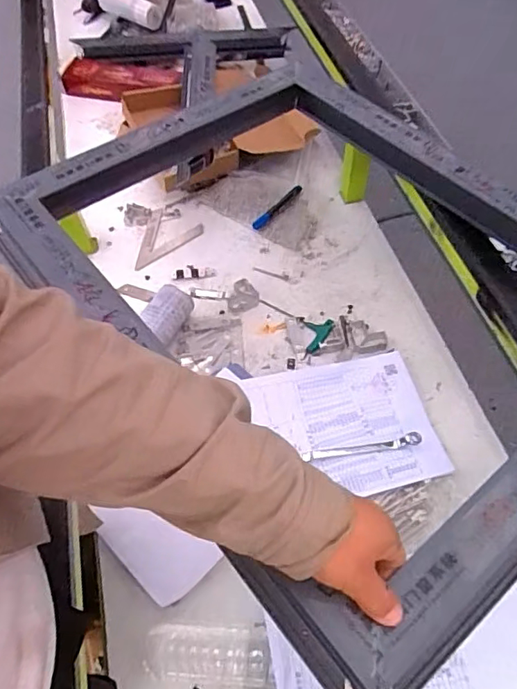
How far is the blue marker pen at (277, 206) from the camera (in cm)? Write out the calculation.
Edge pixels: (253, 229), (302, 187)
Physical size across the view ≈ 13.2 cm
Apparent size = √((302 − 253)² + (229 − 187)²) = 65 px
Focal length ≈ 520 px
Depth = focal length × physical size ÷ apparent size = 520 × 13.2 ÷ 65 = 105.6 cm
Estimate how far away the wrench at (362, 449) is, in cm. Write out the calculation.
Edge pixels: (305, 460), (422, 437)
Physical size across the view ≈ 17.5 cm
Apparent size = √((422 − 305)² + (460 − 437)²) = 119 px
Depth = focal length × physical size ÷ apparent size = 520 × 17.5 ÷ 119 = 76.5 cm
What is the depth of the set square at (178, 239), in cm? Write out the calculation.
Edge pixels: (135, 264), (202, 225)
Physical size across the view ≈ 15.5 cm
Apparent size = √((202 − 135)² + (264 − 225)²) = 78 px
Depth = focal length × physical size ÷ apparent size = 520 × 15.5 ÷ 78 = 103.3 cm
